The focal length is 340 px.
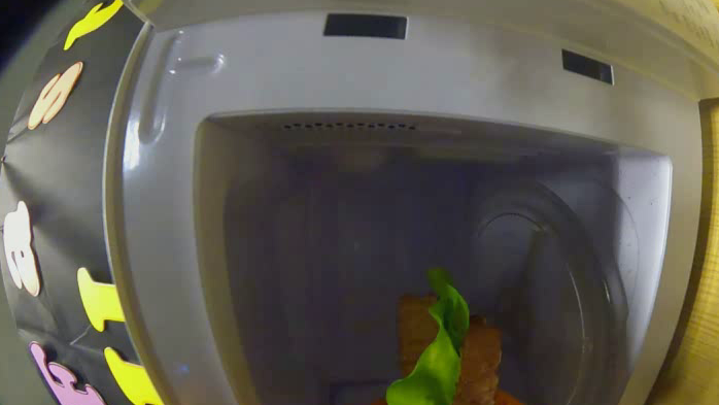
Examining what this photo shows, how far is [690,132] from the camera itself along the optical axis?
8.9 cm

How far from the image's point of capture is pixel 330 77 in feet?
0.274

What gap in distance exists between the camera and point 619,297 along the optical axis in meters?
0.121

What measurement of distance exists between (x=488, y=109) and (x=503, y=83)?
1.1cm

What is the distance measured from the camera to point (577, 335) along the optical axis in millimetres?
148

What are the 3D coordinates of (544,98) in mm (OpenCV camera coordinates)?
(55, -40, 88)

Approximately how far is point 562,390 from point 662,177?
0.167m

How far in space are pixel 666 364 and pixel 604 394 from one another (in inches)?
2.02

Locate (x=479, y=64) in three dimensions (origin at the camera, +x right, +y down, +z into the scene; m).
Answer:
(0.032, -0.048, 0.085)

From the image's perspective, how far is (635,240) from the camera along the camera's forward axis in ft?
0.374

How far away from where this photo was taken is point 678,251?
0.097 m

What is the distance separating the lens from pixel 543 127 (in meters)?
0.090

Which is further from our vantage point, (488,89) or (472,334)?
(472,334)

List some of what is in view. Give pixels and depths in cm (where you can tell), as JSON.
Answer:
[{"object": "microwave oven", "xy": [416, 184]}, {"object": "sandwich", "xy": [452, 379], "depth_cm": 9.2}]

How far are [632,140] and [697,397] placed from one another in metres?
0.176

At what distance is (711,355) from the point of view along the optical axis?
7.9 centimetres

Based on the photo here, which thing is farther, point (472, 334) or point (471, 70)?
point (472, 334)
